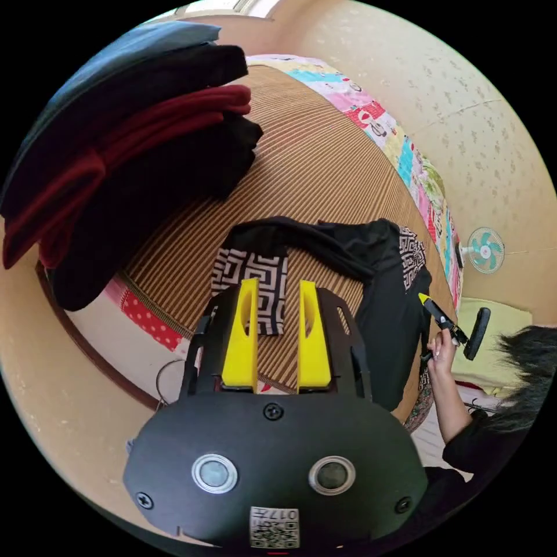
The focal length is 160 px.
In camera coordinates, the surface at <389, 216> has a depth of 37.0 centimeters.
